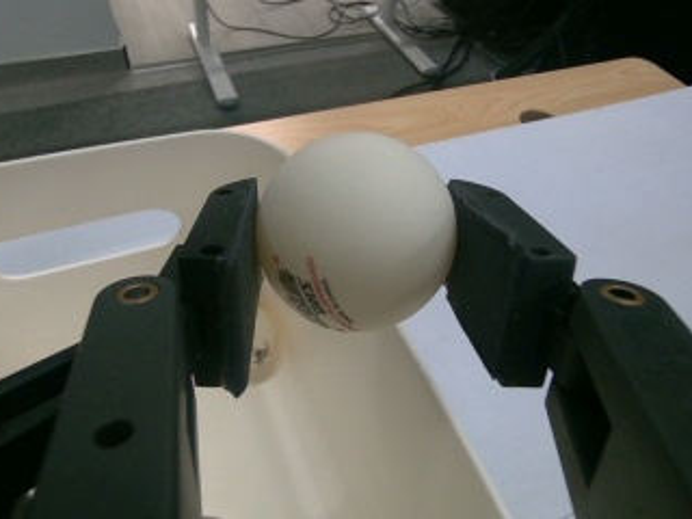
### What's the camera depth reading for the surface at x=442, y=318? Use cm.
32.6 centimetres

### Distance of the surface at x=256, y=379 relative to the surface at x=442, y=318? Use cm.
13.3 centimetres

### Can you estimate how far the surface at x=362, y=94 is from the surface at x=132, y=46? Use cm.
88.8 centimetres

